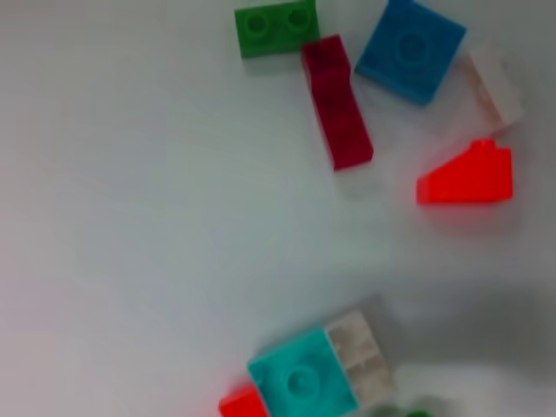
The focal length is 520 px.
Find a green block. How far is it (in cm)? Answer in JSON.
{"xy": [276, 29], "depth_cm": 20.6}
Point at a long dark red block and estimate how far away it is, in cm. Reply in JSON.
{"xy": [338, 103], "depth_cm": 20.4}
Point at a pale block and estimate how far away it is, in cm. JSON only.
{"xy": [360, 352], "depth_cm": 20.0}
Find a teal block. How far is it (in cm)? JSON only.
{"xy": [303, 382], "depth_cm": 19.6}
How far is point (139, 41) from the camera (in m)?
0.212
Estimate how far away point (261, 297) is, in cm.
20.7
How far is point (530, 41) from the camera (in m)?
0.217
